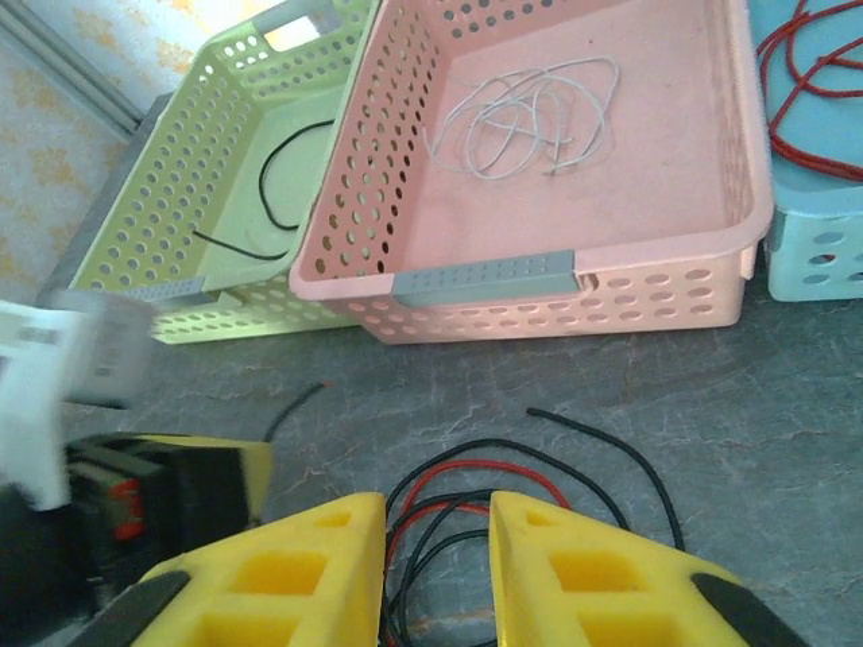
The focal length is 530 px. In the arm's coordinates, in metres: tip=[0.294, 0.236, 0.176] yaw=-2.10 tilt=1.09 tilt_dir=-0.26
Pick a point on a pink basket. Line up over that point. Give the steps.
Pink basket: pixel (571, 279)
Going straight down, the gripper lands at: (613, 594)
Gap right in the picture ≈ 0.018 m, after correcting for the viewing angle (in raw pixels, the point is left of the landing spot)
Gap up in the picture ≈ 0.098 m
Picture right, in the arm's axes = (cos(yaw), sin(yaw)) = (cos(-2.10), sin(-2.10)) = (-0.505, -0.863)
Picture up, in the arm's axes = (-sin(yaw), cos(yaw)) = (0.863, -0.505)
Move = gap right × picture right + gap up × picture up = 0.018 × (-0.505, -0.863) + 0.098 × (0.863, -0.505) = (0.075, -0.065) m
New position = tip + move = (0.294, 0.236) + (0.075, -0.065) = (0.369, 0.171) m
Length of the move = √(0.075² + (-0.065)²) = 0.099 m
Lined up already (within 0.02 m)? 0.099 ≥ 0.02, so no
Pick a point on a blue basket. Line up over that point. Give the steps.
Blue basket: pixel (813, 245)
Going straight down, the gripper lands at: (613, 594)
Gap right in the picture ≈ 0.100 m
Gap up in the picture ≈ 0.104 m
Picture right, in the arm's axes = (cos(yaw), sin(yaw)) = (cos(-2.10), sin(-2.10)) = (-0.505, -0.863)
Picture up, in the arm's axes = (-sin(yaw), cos(yaw)) = (0.863, -0.505)
Move = gap right × picture right + gap up × picture up = 0.100 × (-0.505, -0.863) + 0.104 × (0.863, -0.505) = (0.039, -0.139) m
New position = tip + move = (0.294, 0.236) + (0.039, -0.139) = (0.333, 0.097) m
Length of the move = √(0.039² + (-0.139)²) = 0.144 m
Lined up already (within 0.02 m)? 0.144 ≥ 0.02, so no
